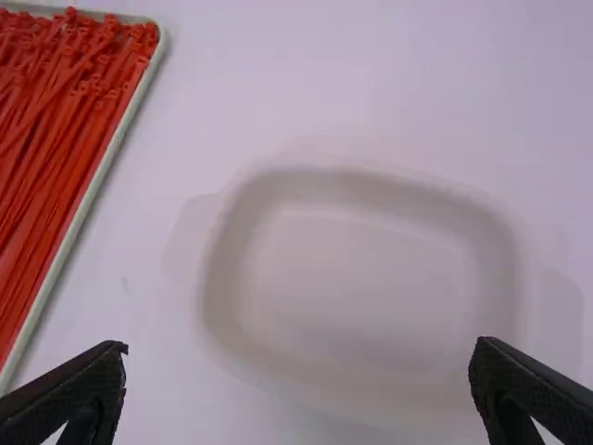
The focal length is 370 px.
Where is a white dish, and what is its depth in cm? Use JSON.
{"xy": [357, 280], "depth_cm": 24.8}
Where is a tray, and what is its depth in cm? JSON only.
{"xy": [107, 162], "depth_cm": 30.0}
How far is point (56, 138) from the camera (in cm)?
30.4
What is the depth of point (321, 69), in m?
0.314
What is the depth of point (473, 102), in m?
0.284
